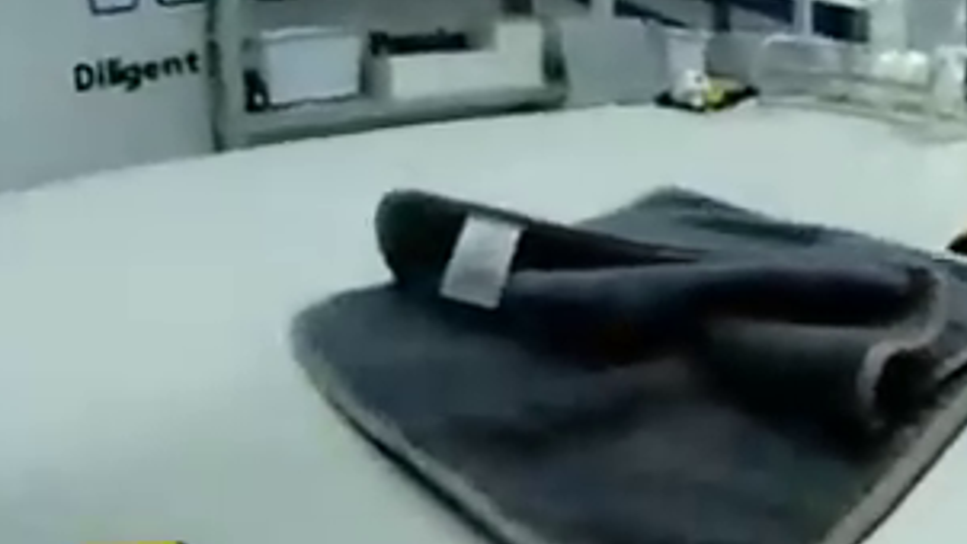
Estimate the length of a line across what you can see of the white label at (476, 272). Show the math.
Real span ≈ 4.8 cm
Edges: (467, 301), (495, 219)
Span in the image = sqrt((495 - 467)^2 + (301 - 219)^2) = 87 px
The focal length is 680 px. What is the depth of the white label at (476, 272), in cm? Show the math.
Depth = focal length * real span / span in the image = 680 * 4.8 / 87 = 37.5 cm
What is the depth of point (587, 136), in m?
1.08
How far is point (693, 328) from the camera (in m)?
0.31
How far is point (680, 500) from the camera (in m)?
0.22
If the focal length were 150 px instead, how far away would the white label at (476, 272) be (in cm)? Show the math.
Depth = focal length * real span / span in the image = 150 * 4.8 / 87 = 8.3 cm
